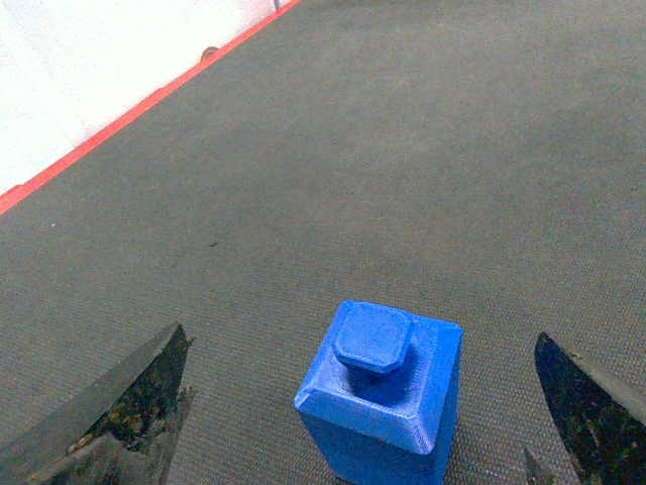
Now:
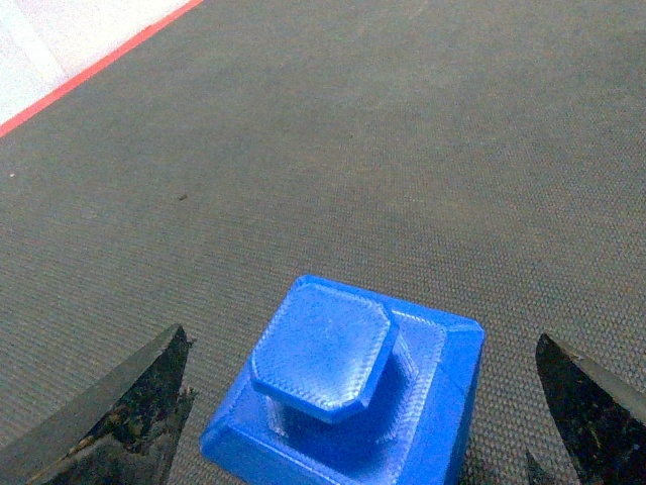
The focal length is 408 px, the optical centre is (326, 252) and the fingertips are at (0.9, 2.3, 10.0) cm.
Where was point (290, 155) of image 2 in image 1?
[302, 208]
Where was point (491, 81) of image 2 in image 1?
[461, 148]
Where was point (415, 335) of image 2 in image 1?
[421, 332]
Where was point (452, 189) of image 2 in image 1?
[435, 236]
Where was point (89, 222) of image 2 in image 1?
[133, 266]
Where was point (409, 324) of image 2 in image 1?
[417, 326]
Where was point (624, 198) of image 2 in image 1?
[561, 241]
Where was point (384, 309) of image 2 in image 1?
[405, 315]
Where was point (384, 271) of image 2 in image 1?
[386, 300]
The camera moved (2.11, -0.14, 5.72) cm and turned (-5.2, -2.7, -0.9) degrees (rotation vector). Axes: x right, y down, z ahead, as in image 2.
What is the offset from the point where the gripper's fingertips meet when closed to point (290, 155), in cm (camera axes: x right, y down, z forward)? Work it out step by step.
Same point in image 1: (302, 208)
Lens distortion: small
Corrected for the turn = (302, 208) rotated by (5.2, 2.7, 0.9) degrees = (322, 170)
Disparity in x = 322 − 290 = 32 px
Pixels from centre = 322 − 326 = -4 px
Depth = (focal length × move right − pixels from centre × move ahead) ÷ disparity = (408 × 2.11 − (-4) × 5.72) ÷ 32 = (860.88 − (-22.88)) ÷ 32 = 883.76 ÷ 32 = 27.6 cm
Right of the camera = (x − centre x) × depth ÷ focal length = (290 − 326) × 27.6 ÷ 408 = -2.4 cm
Down from the camera = (y − centre y) × depth ÷ focal length = (155 − 252) × 27.6 ÷ 408 = -6.6 cm
From the fingertips = (right, down, depth) − fingertips = (-2.4, -6.6, 27.6) − (0.9, 2.3, 10.0) = (-3.3, -8.9, 17.6) cm
Would closing now pinch that exact spot? no
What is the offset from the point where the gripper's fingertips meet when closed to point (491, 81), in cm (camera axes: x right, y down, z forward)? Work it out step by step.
Same point in image 1: (461, 148)
Lens distortion: small
Corrected for the turn = (461, 148) rotated by (5.2, 2.7, 0.9) degrees = (489, 108)
Disparity in y = 108 − 81 = 27 px
Pixels from centre = 108 − 252 = -144 px
Depth = (focal length × move down − pixels from centre × move ahead) ÷ disparity = (408 × (-0.14) − (-144) × 5.72) ÷ 27 = (-57.12 − (-823.68)) ÷ 27 = 766.56 ÷ 27 = 28.4 cm
Right of the camera ≈ 11.6 cm
Down from the camera ≈ -12.1 cm
From the fingertips = (right, down, depth) − fingertips = (11.6, -12.1, 28.4) − (0.9, 2.3, 10.0) = (10.7, -14.4, 18.4) cm
Would closing now pinch that exact spot? no
